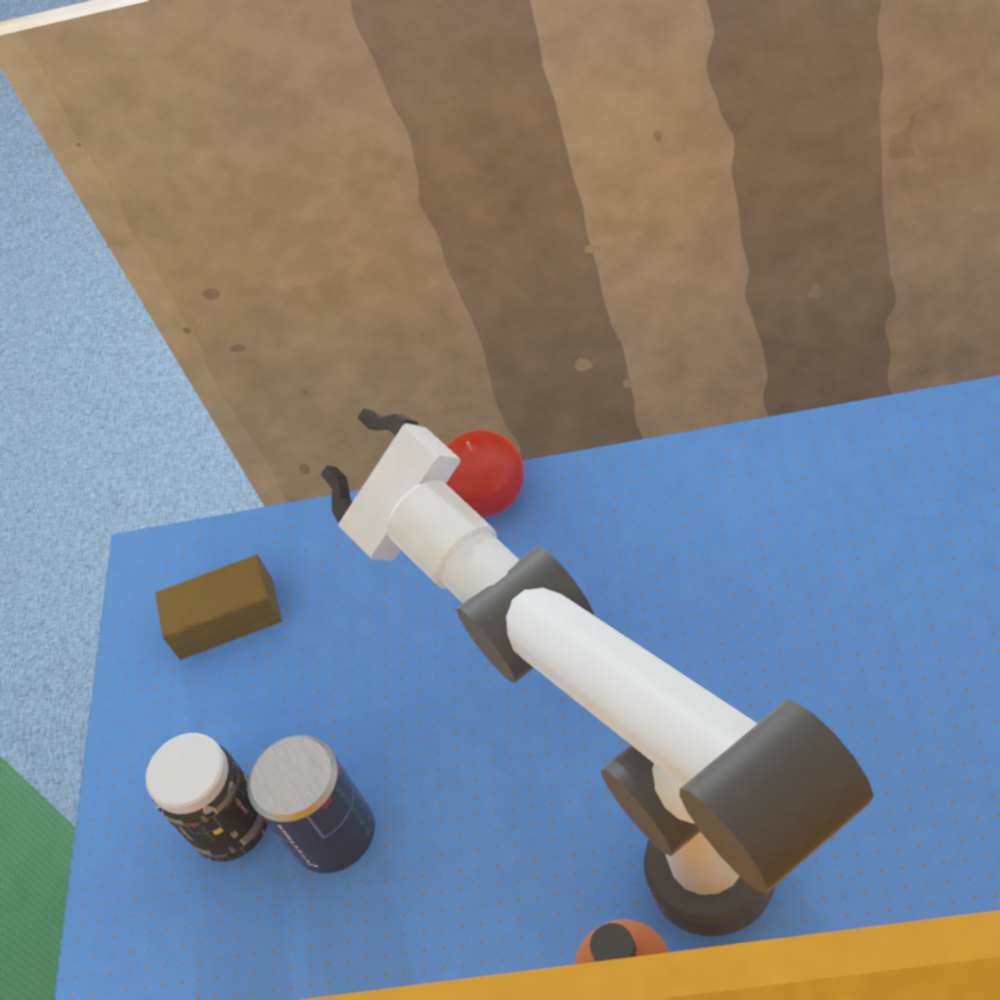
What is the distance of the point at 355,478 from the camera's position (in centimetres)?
209.8

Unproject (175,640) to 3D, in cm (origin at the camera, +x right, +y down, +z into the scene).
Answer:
(-29.4, 12.7, 146.0)

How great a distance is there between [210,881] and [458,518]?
1.217 ft

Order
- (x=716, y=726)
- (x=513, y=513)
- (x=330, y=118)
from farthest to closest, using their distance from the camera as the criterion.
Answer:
(x=330, y=118), (x=513, y=513), (x=716, y=726)

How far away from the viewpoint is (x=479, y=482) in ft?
4.741

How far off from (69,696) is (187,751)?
3.612ft

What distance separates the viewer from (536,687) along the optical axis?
138.2cm

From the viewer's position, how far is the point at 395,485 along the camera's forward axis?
1.336 meters

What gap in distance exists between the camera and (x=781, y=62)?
1591 millimetres

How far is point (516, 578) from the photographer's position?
1.258 m

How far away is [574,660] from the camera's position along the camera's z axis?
1.126 meters

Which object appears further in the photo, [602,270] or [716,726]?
[602,270]

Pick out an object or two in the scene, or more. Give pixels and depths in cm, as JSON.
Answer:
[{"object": "jar", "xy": [205, 797], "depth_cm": 127.2}]

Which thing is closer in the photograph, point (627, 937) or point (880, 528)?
point (627, 937)

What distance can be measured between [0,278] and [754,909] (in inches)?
84.42

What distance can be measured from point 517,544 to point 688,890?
386 millimetres

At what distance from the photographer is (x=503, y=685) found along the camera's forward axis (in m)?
1.391

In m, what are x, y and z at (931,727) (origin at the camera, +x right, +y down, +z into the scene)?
(0.342, 0.180, 1.278)
